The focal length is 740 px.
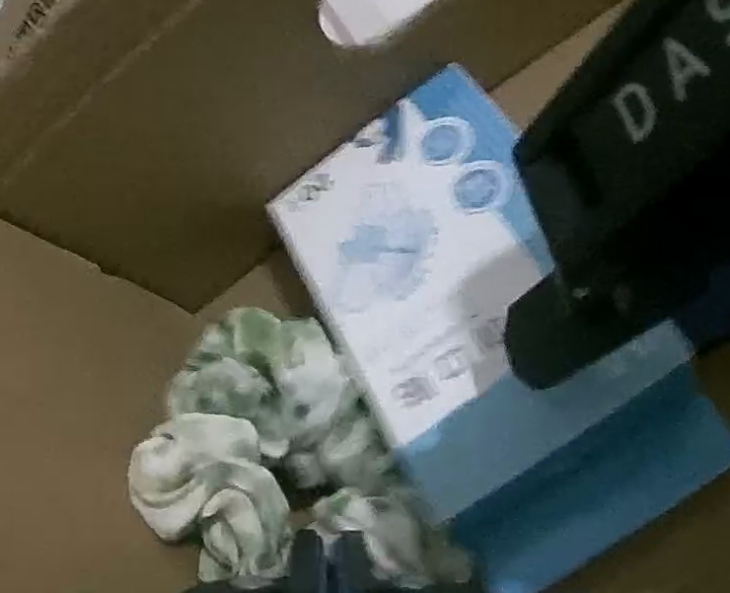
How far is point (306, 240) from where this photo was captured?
8.47 inches

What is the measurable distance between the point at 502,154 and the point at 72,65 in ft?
0.38

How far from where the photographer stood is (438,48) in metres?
0.22

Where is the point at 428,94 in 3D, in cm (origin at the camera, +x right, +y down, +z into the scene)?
(1.9, -6.1, 21.7)

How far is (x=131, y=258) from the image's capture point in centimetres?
23.2

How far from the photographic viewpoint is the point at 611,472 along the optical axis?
0.517 feet

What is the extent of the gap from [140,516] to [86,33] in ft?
0.41

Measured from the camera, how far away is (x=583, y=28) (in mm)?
228

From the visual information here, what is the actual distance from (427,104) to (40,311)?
4.97 inches

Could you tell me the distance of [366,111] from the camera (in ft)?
0.73

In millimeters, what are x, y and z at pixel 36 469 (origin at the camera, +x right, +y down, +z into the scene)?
(-75, 38, 153)

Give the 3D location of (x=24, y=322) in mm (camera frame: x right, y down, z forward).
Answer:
(-91, 5, 183)

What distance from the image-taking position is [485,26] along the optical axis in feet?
0.71

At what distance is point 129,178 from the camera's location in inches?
8.36

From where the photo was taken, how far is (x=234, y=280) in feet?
0.83
